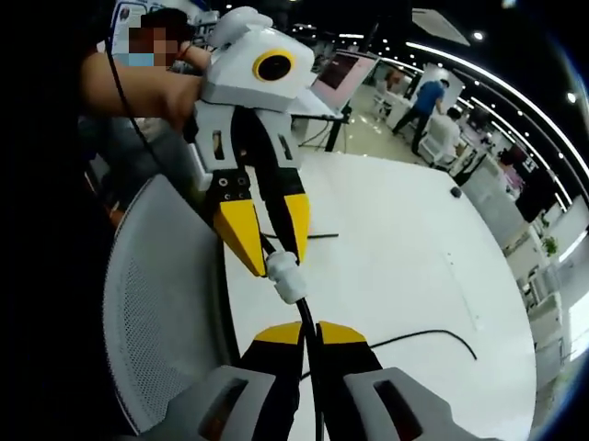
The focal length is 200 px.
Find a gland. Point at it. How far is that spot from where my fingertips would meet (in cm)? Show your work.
Where the fingertips would meet: at (308, 316), depth ≈ 12.5 cm
Gland: at (282, 268), depth ≈ 11.8 cm
Ahead = object depth - fingertip depth = 11.8 - 12.5 = -0.7 cm
Right of the fingertips ≈ -1.6 cm
Down from the fingertips ≈ -3.7 cm
Distance = √(ahead² + right² + down²) = √((-0.7)² + (-1.6)² + (-3.7)²) = 4.1 cm
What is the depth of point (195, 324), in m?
0.24
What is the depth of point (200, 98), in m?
0.11
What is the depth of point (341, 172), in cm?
60.2
